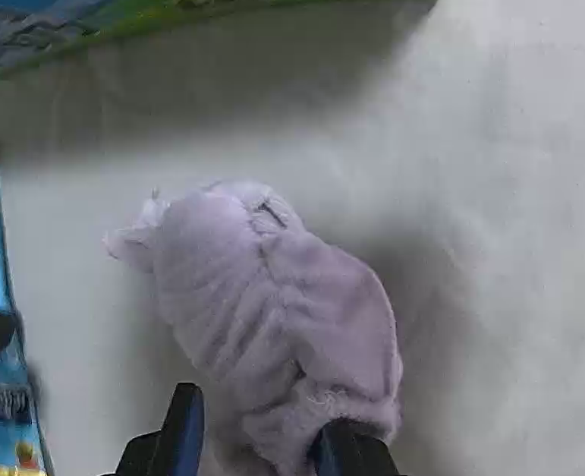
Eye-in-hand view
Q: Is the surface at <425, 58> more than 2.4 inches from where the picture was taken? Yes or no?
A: yes
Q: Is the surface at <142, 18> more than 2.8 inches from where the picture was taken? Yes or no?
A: yes
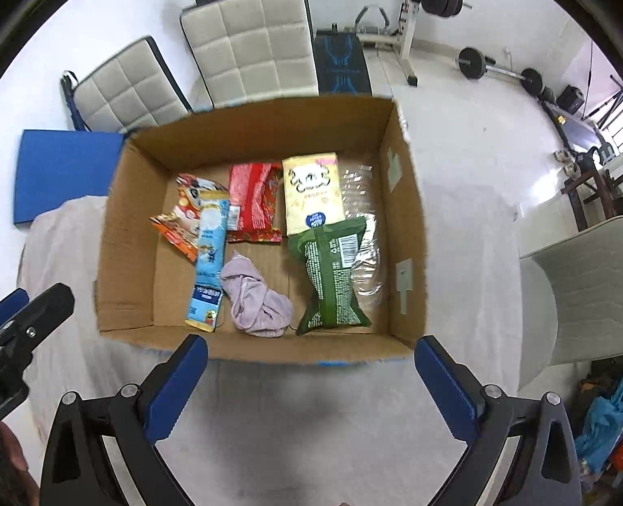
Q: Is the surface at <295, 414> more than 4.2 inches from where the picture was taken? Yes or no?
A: yes
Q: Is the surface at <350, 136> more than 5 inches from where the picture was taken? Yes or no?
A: yes
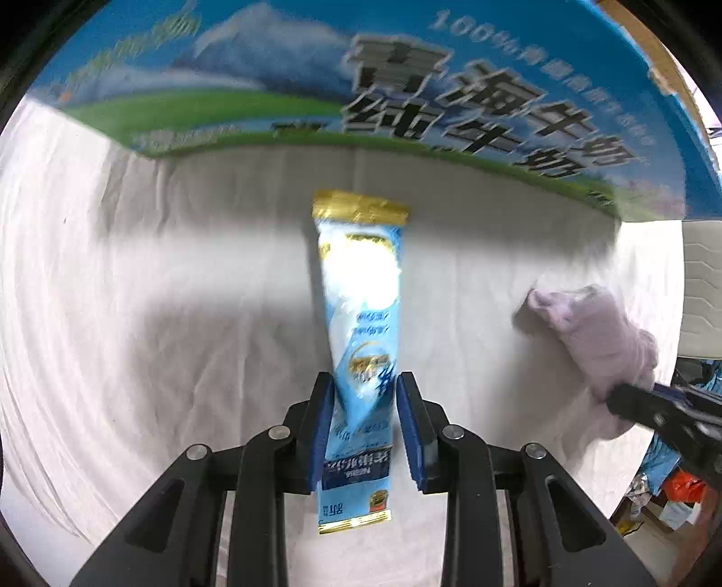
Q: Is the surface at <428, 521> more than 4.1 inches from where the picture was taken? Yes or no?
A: yes
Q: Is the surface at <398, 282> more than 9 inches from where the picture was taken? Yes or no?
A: no
